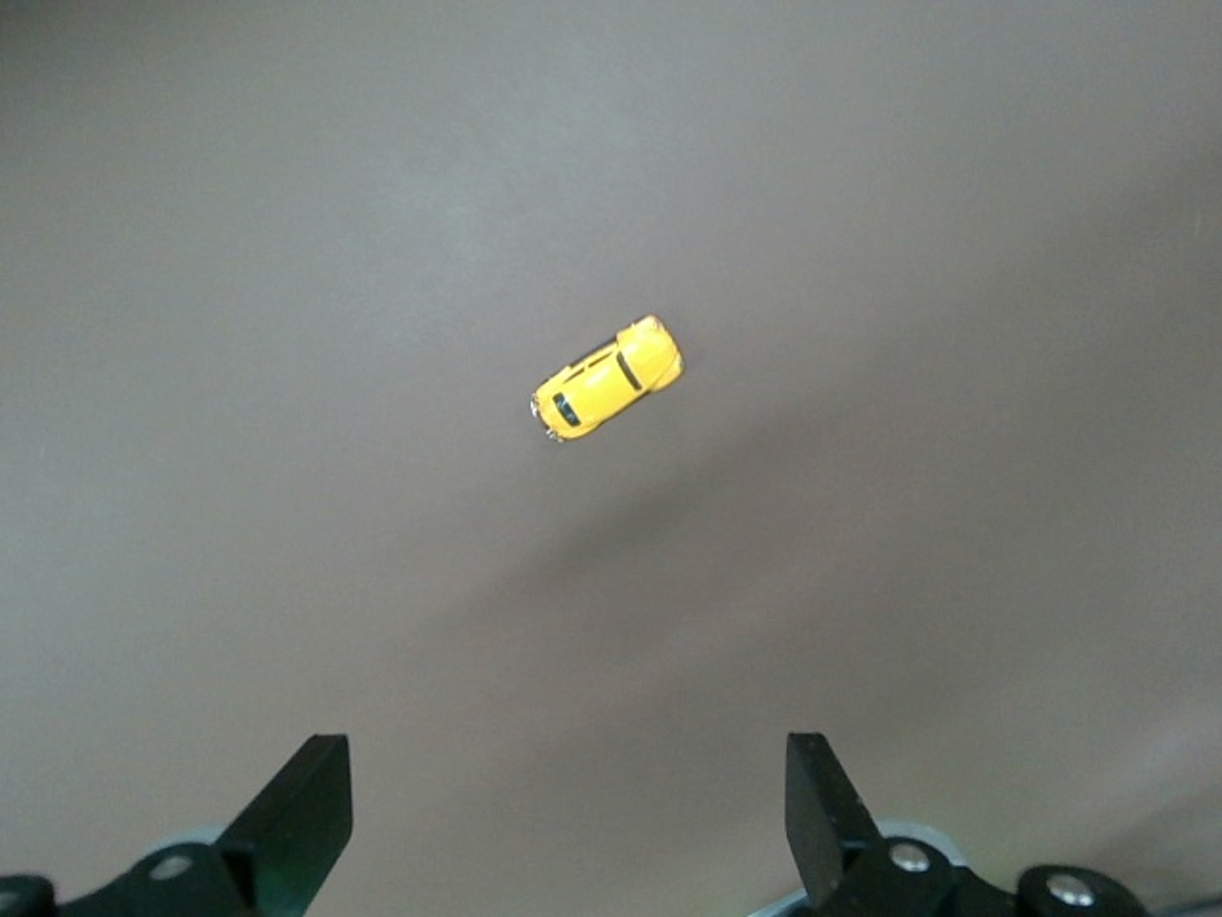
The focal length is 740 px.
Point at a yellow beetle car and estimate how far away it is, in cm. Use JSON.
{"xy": [634, 363], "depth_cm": 50.1}
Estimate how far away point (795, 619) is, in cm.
58.2
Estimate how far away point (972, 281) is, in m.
0.529
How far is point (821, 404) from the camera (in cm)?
54.4
